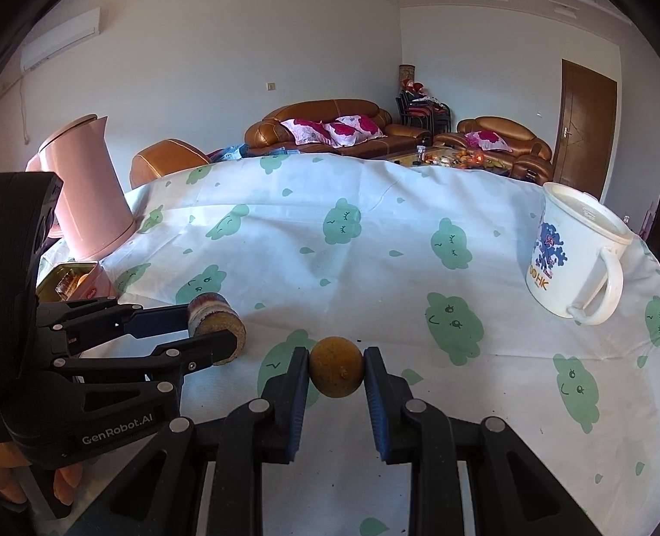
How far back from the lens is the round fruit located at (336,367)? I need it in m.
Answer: approximately 0.103 meters
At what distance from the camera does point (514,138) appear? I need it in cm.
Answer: approximately 244.8 centimeters
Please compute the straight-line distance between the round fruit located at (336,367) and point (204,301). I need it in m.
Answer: approximately 0.105 meters
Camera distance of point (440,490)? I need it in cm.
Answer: approximately 3.9 centimeters
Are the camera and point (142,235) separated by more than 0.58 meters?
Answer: no
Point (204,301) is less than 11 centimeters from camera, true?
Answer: no
